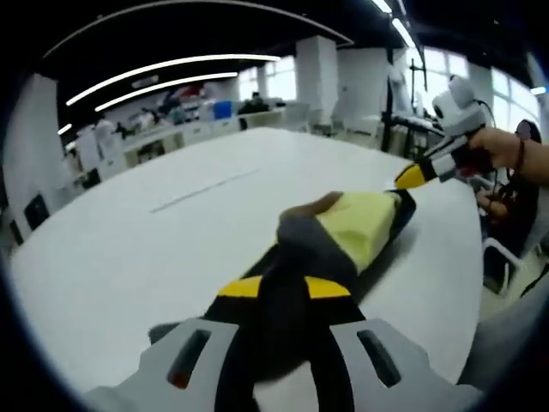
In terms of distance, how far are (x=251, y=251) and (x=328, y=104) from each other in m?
4.32

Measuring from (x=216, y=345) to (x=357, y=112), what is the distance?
16.345 feet

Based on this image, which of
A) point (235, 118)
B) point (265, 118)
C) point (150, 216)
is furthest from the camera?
point (265, 118)

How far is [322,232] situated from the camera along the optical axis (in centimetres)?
17.6

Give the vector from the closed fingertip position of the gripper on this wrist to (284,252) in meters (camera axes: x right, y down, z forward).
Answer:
(0.005, -0.003, 0.038)

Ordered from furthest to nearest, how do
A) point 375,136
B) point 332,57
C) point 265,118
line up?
1. point 332,57
2. point 265,118
3. point 375,136

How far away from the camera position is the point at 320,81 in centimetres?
344.8

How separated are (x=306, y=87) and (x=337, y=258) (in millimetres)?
4668

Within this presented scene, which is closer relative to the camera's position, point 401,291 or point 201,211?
point 401,291

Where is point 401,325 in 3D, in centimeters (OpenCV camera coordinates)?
(12.4, 12.9, 12.4)

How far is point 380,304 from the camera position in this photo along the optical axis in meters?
0.15

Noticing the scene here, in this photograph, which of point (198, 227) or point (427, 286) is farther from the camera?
point (198, 227)

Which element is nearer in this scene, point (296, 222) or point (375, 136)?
point (296, 222)

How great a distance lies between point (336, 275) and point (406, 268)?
0.419ft

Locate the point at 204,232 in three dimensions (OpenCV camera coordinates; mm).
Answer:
(-126, 51, 277)

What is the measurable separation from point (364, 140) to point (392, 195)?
4.10 meters

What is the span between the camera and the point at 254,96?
4.15 meters

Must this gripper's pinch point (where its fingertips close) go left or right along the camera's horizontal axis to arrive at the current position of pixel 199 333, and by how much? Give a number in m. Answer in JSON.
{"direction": "left", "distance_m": 0.031}

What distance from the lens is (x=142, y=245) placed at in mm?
246

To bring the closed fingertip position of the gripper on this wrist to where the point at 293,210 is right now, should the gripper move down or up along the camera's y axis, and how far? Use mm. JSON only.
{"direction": "up", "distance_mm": 39}

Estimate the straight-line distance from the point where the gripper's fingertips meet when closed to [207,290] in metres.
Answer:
0.12

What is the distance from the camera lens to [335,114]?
3.28 metres

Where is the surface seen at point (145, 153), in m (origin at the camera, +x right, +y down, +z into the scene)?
(-3.294, -1.154, 3.393)

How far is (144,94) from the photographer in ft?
12.45

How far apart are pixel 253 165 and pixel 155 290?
41.6cm

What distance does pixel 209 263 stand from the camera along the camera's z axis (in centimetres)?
22.1

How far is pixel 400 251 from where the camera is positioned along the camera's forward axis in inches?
8.36
